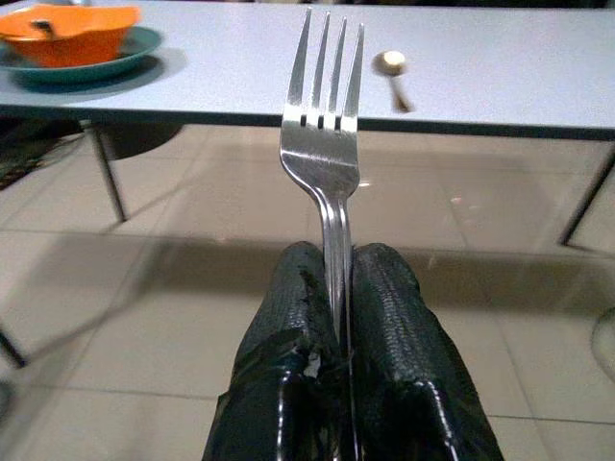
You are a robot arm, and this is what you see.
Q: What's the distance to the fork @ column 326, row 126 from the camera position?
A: It's 126 millimetres away.
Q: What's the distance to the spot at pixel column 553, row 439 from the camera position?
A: It's 806 millimetres away.
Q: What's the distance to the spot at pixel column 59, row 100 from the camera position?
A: It's 431 millimetres away.
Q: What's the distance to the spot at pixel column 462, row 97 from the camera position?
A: It's 459 millimetres away.
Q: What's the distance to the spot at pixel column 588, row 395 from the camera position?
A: It's 870 millimetres away.
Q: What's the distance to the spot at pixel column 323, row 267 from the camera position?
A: It's 85 millimetres away.
